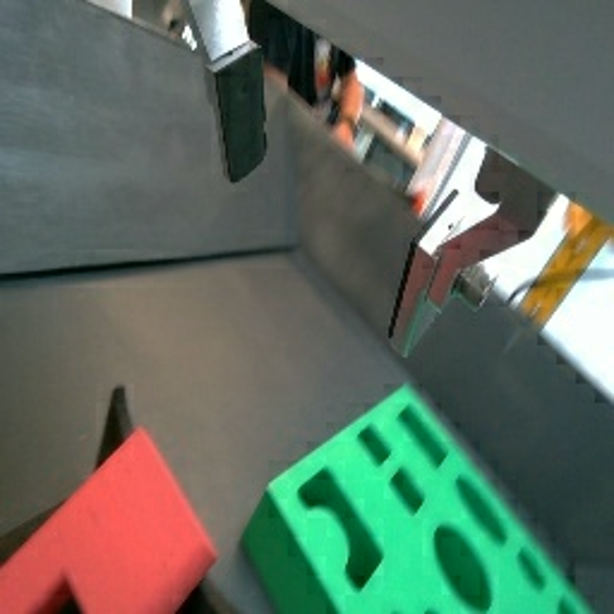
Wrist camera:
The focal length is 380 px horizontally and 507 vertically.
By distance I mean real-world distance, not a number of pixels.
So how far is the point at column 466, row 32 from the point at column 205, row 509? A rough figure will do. 275 mm
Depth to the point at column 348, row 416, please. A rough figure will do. 425 mm
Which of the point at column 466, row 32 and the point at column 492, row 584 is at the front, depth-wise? the point at column 466, row 32
